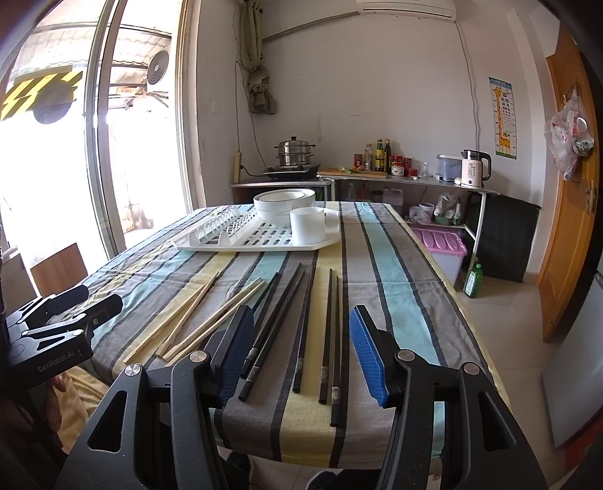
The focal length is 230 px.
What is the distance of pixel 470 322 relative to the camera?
22.6 centimetres

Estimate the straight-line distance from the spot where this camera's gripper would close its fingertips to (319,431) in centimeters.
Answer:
10.6

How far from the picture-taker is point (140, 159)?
2.447 meters

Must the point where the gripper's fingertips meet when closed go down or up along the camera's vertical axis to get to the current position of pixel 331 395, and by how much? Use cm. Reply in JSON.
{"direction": "down", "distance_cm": 8.8}

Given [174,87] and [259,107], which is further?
[259,107]

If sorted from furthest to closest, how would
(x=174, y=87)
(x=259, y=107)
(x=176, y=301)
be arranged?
(x=259, y=107), (x=174, y=87), (x=176, y=301)

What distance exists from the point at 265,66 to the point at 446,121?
159.0cm

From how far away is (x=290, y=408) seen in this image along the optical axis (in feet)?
0.538

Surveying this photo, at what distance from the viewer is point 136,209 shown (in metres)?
2.889

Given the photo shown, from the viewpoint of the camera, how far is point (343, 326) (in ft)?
0.840

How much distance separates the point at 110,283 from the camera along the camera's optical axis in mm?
357

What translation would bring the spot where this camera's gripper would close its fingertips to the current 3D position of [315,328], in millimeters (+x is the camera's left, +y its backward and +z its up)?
(-17, -127, -50)

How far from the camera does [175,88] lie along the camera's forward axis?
1091mm

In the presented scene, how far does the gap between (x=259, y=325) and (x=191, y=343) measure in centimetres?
8.4

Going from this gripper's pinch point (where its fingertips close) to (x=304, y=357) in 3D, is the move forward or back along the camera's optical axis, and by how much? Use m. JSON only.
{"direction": "forward", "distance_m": 0.089}

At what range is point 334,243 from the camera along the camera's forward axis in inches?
18.79

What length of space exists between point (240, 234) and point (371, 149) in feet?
4.880

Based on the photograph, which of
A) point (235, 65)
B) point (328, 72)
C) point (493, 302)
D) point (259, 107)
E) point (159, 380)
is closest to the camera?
point (159, 380)

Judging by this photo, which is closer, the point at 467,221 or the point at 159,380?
the point at 159,380

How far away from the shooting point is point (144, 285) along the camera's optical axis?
34.8cm

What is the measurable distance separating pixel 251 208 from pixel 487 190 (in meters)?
1.370

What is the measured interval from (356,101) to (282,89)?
63.9 cm

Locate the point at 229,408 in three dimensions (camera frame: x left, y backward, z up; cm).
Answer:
(6.1, -16.2, -13.4)

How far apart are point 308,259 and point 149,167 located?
122.39 inches

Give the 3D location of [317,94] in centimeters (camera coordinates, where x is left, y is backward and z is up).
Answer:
(-14.3, -157.9, 130.2)

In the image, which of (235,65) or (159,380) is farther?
(235,65)

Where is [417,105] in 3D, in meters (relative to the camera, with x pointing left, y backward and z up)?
(-0.906, -1.347, 1.129)
